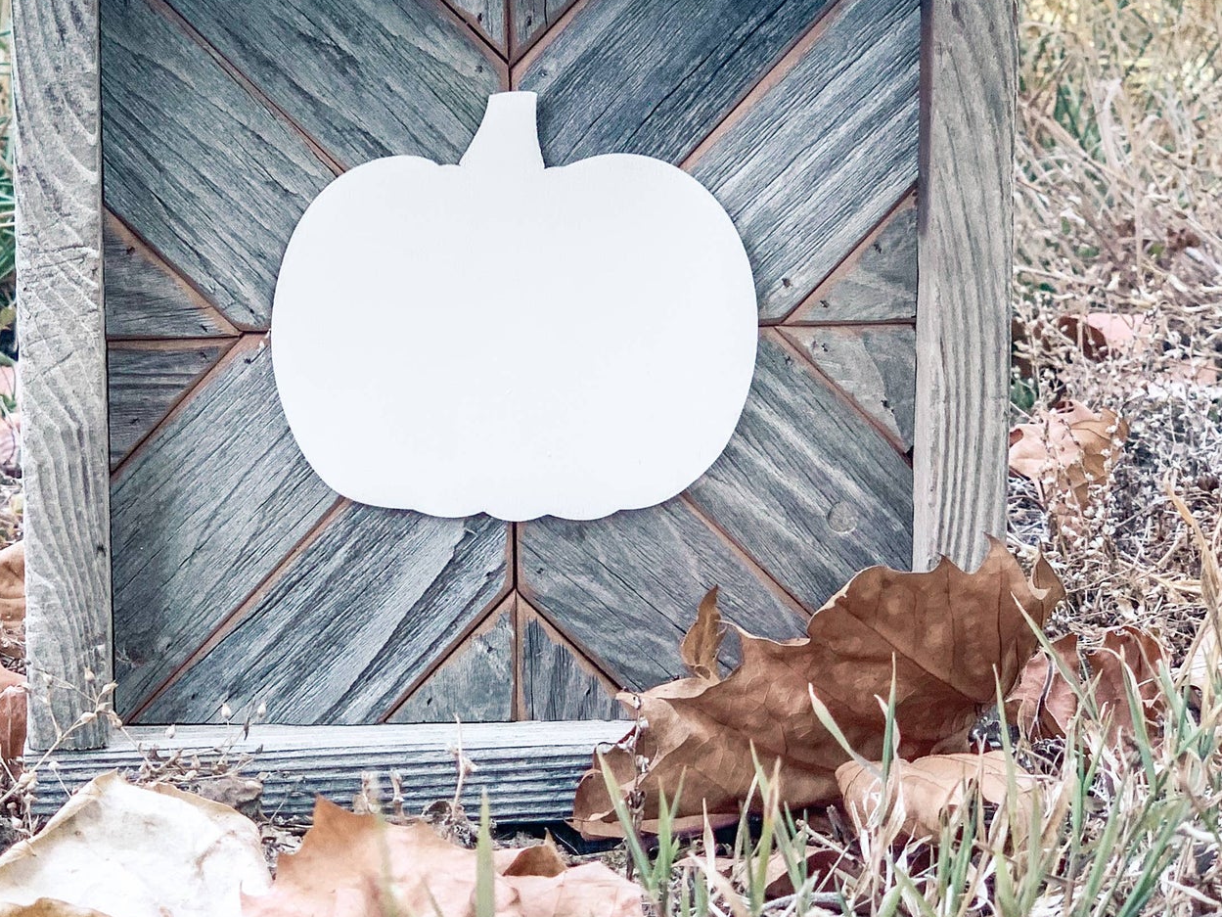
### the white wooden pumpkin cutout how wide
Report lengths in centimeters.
roughly 15.6 centimeters

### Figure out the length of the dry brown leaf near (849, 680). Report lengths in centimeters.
roughly 16.6 centimeters

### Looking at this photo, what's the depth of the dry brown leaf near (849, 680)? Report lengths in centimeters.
roughly 70.3 centimeters

